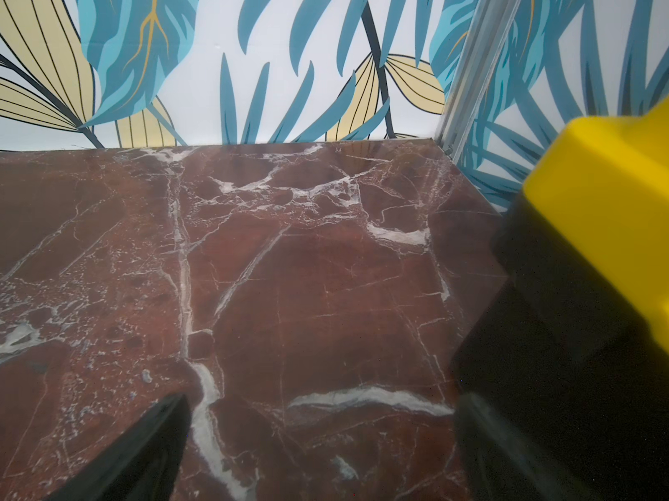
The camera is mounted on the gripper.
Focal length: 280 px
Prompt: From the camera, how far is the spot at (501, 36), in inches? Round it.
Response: 15 inches

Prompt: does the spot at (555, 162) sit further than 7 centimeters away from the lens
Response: Yep

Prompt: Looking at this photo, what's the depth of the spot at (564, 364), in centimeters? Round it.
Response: 11 centimeters

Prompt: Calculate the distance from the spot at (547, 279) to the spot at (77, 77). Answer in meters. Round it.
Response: 0.50 meters

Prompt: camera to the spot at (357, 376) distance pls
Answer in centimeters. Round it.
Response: 19 centimeters

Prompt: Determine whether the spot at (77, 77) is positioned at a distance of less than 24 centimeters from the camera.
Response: Nope

